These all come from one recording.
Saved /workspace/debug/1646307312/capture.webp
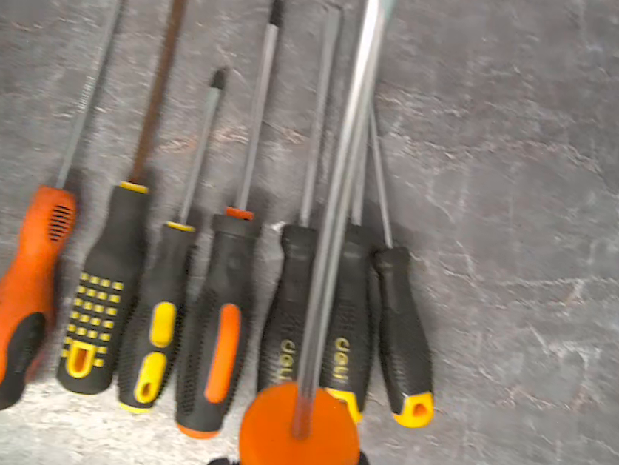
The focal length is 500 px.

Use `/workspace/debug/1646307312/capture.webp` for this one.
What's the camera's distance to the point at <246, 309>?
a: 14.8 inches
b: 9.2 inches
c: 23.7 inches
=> b
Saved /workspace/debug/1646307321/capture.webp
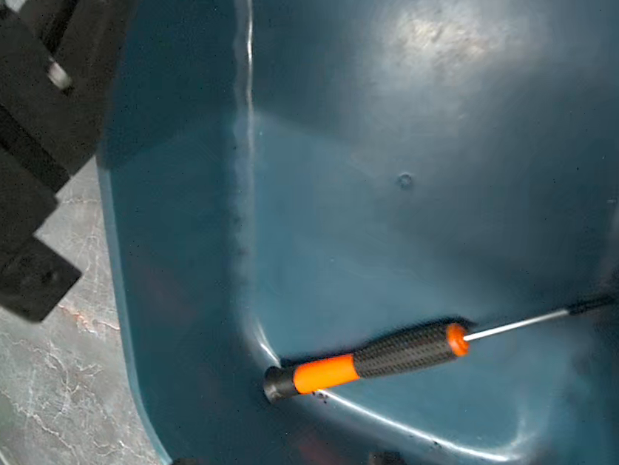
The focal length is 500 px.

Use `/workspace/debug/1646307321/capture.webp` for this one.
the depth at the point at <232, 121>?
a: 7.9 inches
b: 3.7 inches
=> a
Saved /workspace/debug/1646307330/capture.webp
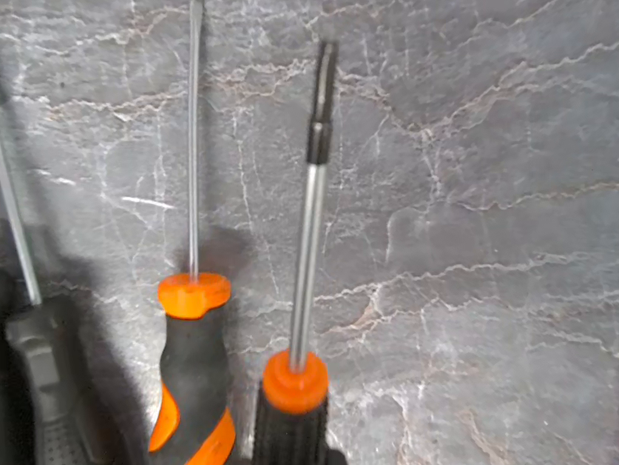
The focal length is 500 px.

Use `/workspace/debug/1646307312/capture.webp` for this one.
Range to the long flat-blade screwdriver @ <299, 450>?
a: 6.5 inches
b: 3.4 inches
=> b
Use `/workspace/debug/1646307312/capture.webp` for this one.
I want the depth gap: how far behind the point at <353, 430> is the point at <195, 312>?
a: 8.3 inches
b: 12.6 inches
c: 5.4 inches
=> c
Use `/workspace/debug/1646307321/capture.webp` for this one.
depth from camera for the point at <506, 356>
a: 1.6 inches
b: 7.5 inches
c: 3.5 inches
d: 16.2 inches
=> b
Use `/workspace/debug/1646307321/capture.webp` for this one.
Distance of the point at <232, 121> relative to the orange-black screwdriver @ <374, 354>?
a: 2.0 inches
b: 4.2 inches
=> b
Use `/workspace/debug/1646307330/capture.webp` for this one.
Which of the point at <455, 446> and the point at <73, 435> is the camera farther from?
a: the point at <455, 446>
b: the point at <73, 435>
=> a
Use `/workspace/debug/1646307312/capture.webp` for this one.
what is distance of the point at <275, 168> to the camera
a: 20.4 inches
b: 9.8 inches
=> b
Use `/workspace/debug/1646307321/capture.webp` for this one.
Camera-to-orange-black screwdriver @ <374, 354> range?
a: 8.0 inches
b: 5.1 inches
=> a
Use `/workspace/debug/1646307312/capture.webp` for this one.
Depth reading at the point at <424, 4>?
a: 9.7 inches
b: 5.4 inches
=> a
